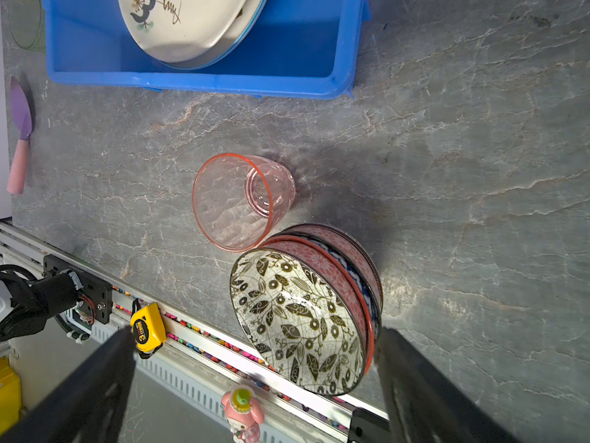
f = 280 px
Input: How far does the camera sit from the cream plate at x=181, y=3? Answer in centimetres. Just the number.
Output: 31.8
Input: is the leaf-print bowl at x=297, y=321 left of the jaws
Answer yes or no.
Output: No.
Input: Along the approach vector, what's the offset from the TCP to the leaf-print bowl at x=297, y=321? Answer in centimetres. Just the number.
Output: 12.0
Input: Which way and how far, horizontally and vertically, to line the fingers up with the cream plate at x=181, y=3? Answer in centimetres. Just the number. Use signs: + is left and up.
Output: (+7.9, +11.3)
